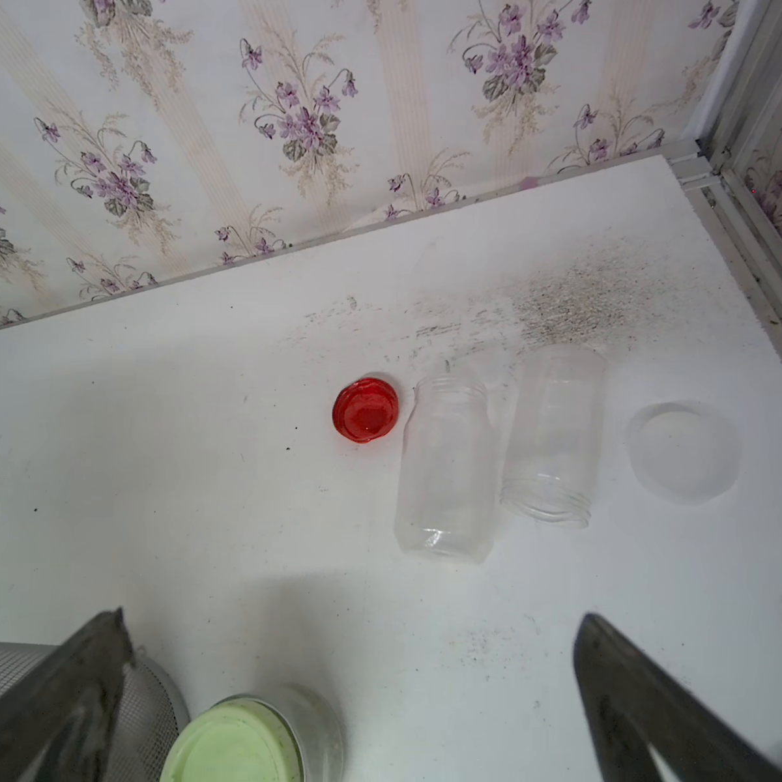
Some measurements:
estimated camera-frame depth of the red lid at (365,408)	43.1 centimeters.
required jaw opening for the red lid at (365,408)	6.7 centimeters.
